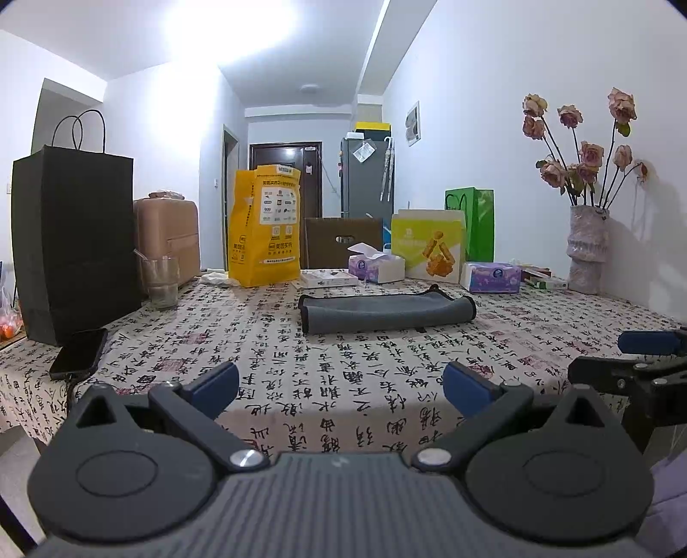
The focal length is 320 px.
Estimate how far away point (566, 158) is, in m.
0.840
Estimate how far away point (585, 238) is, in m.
0.666
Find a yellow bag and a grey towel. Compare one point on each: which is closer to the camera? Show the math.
Yellow bag: at (263, 230), depth ≈ 77.0 cm
Grey towel: at (388, 313), depth ≈ 49.0 cm
Compare the depths: 49.0 < 77.0
Answer: grey towel
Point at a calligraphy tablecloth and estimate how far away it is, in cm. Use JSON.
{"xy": [369, 386], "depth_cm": 32.5}
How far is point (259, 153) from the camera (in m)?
4.802
